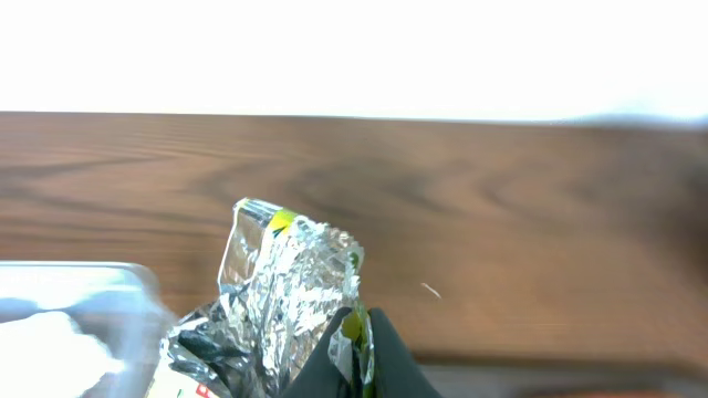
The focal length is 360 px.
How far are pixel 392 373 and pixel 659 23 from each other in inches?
16.75

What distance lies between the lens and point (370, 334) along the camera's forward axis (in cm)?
7.7

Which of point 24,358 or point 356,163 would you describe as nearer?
point 24,358

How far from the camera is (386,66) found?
0.368m

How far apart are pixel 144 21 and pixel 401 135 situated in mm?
278

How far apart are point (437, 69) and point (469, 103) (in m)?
0.068

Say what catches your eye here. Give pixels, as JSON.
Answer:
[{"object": "foil wrapper", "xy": [290, 275]}]

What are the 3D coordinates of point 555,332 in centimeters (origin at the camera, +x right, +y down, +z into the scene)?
(17.5, 11.6, 31.4)

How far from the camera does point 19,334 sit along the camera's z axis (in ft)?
0.907

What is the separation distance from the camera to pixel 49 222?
1.106 ft

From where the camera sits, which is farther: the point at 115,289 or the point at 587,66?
the point at 587,66

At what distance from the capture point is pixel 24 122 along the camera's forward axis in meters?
0.397

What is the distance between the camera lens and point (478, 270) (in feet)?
1.115

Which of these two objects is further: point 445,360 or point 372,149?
point 372,149

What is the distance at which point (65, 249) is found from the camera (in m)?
0.324

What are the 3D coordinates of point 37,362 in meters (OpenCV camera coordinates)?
(-0.240, 0.121, 0.267)

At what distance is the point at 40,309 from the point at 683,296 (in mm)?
572

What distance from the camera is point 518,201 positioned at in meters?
0.383
